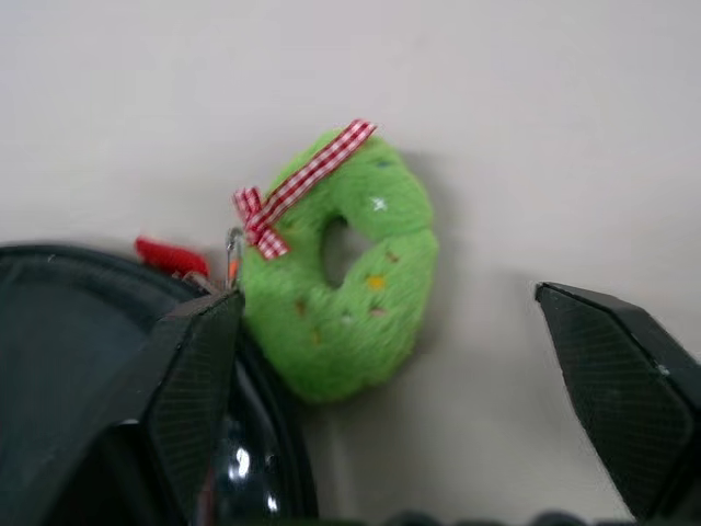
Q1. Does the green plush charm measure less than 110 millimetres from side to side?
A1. yes

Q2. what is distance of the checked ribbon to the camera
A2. The distance between the lens and the checked ribbon is 116 millimetres.

